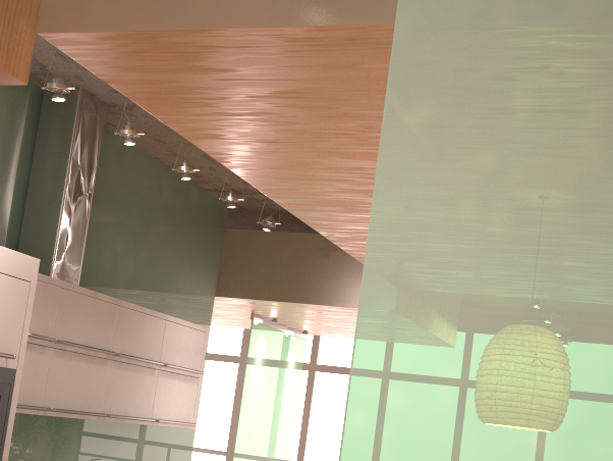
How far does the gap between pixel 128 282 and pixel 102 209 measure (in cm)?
57

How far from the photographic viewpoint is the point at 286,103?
11.0 feet

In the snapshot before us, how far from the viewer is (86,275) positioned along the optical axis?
5.90 metres

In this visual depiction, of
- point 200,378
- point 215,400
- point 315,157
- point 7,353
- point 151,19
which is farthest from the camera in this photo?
point 215,400

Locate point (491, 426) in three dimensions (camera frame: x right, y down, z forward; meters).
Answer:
(0.25, 0.27, 1.20)

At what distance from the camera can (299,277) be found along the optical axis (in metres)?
7.24

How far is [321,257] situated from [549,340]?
6.01 m

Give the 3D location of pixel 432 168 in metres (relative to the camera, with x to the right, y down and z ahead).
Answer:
(0.18, -0.09, 1.33)

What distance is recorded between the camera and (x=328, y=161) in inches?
156

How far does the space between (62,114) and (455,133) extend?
4.38 metres

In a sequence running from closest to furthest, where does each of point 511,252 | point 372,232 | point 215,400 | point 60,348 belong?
point 511,252 < point 372,232 < point 60,348 < point 215,400

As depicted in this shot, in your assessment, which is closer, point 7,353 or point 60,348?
point 7,353

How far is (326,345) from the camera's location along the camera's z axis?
1172 cm

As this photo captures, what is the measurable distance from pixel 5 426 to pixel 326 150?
1.97 meters

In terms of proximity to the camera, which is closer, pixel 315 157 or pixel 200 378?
pixel 315 157

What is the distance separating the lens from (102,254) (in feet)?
19.9

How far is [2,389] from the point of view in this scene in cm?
419

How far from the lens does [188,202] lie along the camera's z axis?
706cm

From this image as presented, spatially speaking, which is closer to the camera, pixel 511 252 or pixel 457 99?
pixel 511 252

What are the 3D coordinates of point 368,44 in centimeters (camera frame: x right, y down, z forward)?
(19, -55, 277)

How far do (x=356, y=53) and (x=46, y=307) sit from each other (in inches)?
110

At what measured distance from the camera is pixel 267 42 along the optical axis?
2.87 metres

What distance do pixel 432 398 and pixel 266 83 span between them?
6.92 feet
